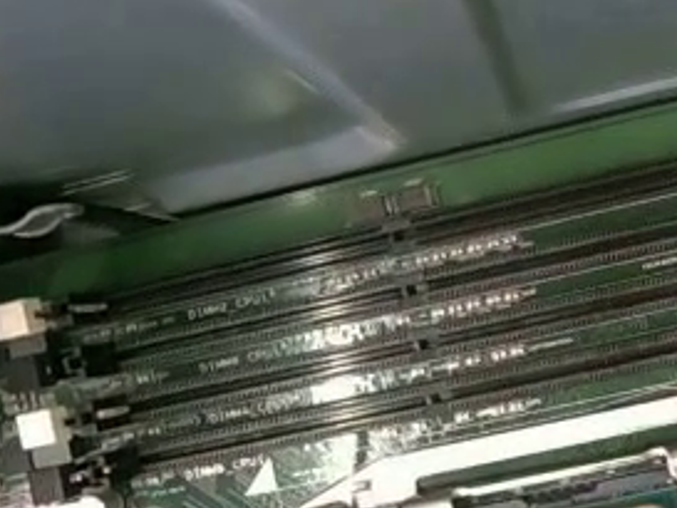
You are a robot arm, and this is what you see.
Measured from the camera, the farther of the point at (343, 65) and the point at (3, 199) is the point at (3, 199).
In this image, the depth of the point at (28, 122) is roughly 13 centimeters.
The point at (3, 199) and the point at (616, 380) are 11 centimeters apart.
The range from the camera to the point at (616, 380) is 17 centimeters.
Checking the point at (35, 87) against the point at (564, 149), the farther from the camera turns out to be the point at (564, 149).
